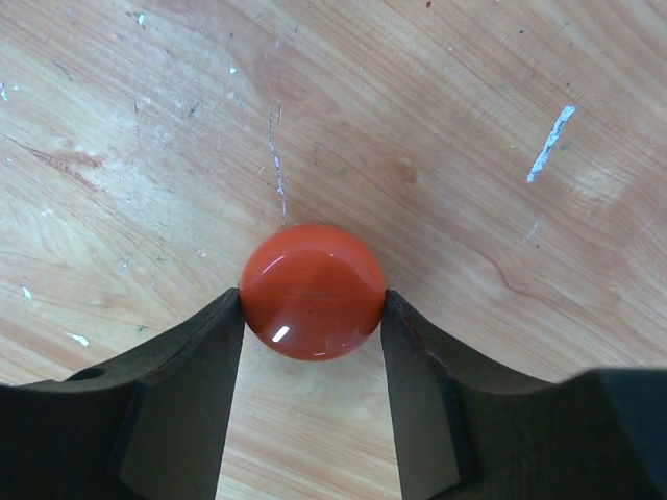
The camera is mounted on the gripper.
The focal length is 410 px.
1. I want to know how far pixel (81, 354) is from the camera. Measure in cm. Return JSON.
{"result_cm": 16.2}
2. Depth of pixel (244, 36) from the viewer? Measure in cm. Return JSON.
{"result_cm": 12.0}
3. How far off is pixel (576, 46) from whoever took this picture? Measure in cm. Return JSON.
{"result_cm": 12.2}
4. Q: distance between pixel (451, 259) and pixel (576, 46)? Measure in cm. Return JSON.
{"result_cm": 7.7}
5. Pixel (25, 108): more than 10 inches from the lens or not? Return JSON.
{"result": false}
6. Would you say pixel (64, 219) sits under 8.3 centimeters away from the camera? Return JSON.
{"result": false}
